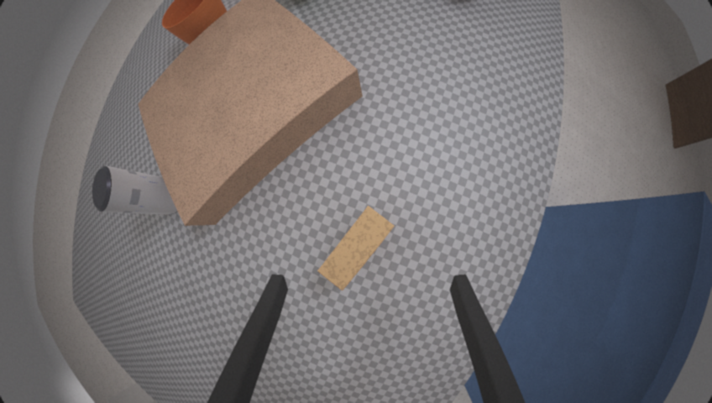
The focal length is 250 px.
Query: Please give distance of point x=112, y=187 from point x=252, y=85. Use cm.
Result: 19.6 centimeters.
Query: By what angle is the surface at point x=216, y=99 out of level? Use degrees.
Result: 0°.
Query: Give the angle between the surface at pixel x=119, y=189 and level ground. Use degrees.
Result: 90°.
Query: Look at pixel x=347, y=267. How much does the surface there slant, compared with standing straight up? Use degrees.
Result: 90°.
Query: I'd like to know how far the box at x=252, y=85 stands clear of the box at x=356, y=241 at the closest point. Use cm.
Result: 11.2 centimeters.
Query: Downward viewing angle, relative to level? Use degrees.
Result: 83°.
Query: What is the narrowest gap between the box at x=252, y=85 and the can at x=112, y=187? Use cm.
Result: 2.0 centimeters.
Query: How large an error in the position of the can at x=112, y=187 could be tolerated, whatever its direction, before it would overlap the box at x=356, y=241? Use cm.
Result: 23.9 centimeters.
